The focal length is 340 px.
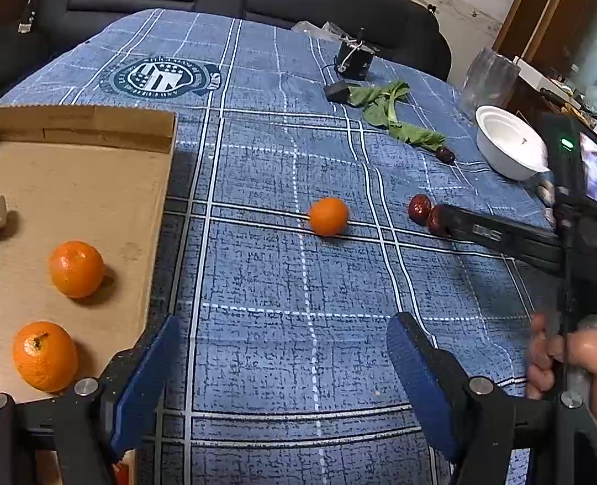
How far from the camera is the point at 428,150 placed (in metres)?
0.415

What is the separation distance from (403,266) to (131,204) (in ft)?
0.709

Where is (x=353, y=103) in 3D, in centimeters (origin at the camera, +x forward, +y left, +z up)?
(43.1, -7.6, 18.7)

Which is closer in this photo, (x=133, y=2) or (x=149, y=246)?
(x=149, y=246)

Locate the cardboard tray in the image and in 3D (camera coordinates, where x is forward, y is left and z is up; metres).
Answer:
[75, 186], at (0.217, 0.170, 0.041)

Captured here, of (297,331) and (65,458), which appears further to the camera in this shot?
(297,331)

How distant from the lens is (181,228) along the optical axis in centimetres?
22.8

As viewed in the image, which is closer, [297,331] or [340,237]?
[297,331]

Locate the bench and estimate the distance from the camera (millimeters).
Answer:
(286,273), 230 millimeters

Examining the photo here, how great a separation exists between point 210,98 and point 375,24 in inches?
44.40

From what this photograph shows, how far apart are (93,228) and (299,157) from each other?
186 millimetres

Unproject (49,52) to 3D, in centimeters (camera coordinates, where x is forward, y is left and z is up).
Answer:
(97.3, 104.5, 79.1)

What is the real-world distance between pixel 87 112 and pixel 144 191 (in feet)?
0.302

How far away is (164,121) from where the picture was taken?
24.9cm

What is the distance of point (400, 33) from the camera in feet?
3.746

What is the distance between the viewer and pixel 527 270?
1.036 ft

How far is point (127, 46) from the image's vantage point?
395 millimetres

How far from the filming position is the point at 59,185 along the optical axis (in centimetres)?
21.2

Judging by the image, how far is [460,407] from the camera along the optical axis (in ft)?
0.228
